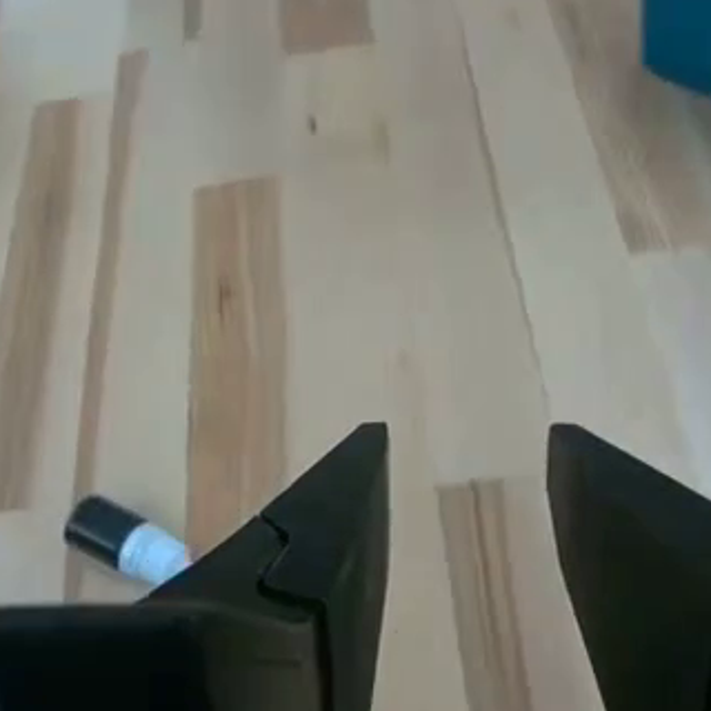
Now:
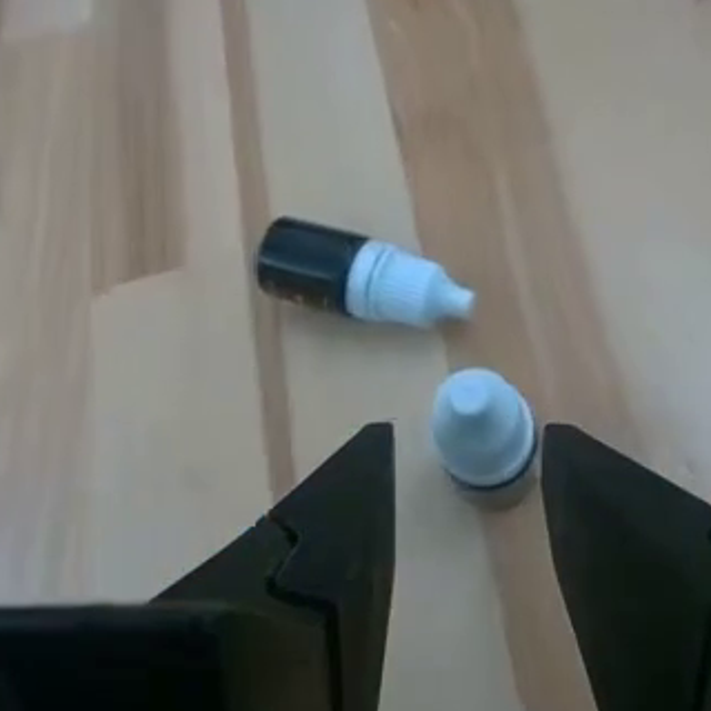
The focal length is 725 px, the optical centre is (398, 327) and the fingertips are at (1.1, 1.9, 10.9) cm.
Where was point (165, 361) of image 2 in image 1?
[1, 580]
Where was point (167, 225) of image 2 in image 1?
[24, 473]
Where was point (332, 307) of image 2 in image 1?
[111, 565]
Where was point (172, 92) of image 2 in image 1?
[45, 368]
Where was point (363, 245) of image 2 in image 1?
[136, 528]
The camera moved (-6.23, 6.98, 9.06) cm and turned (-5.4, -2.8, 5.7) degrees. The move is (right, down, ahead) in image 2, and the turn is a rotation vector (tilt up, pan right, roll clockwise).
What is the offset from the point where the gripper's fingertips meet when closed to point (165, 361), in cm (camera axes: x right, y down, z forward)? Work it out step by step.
Same point in image 1: (1, 580)
Lens distortion: small
With the camera's turn undone = (1, 580) rotated by (5.4, 2.8, -5.7) degrees = (79, 535)
Disparity in y = 535 - 361 = 174 px
Pixels from centre = 535 - 327 = 208 px
Depth = (focal length × move down - pixels from centre × move ahead) / disparity = (725 × 6.98 - 208 × 9.06) / 174 = (5060.5 - 1884.48) / 174 = 3176.02 / 174 = 18.3 cm
Right of the camera = (x - centre x) × depth / focal length = (165 - 398) × 18.3 / 725 = -5.9 cm
Down from the camera = (y - centre y) × depth / focal length = (361 - 327) × 18.3 / 725 = 0.9 cm
Offset = (right, down, depth) - fingertips = (-5.9, 0.9, 18.3) - (1.1, 1.9, 10.9) = (-7.0, -1.0, 7.4) cm
Is that point where the fingertips would close? no
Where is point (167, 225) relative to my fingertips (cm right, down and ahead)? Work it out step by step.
Same point in image 1: (24, 473)
Lens distortion: small
With the camera's turn undone = (24, 473) rotated by (5.4, 2.8, -5.7) degrees = (86, 434)
Disparity in y = 434 - 225 = 209 px
Pixels from centre = 434 - 327 = 107 px
Depth = (focal length × move down - pixels from centre × move ahead) / disparity = (725 × 6.98 - 107 × 9.06) / 209 = (5060.5 - 969.42) / 209 = 4091.08 / 209 = 19.6 cm
Right of the camera = (x - centre x) × depth / focal length = (167 - 398) × 19.6 / 725 = -6.2 cm
Down from the camera = (y - centre y) × depth / focal length = (225 - 327) × 19.6 / 725 = -2.8 cm
Offset = (right, down, depth) - fingertips = (-6.2, -2.8, 19.6) - (1.1, 1.9, 10.9) = (-7.3, -4.7, 8.7) cm
Is that point where the fingertips would close? no
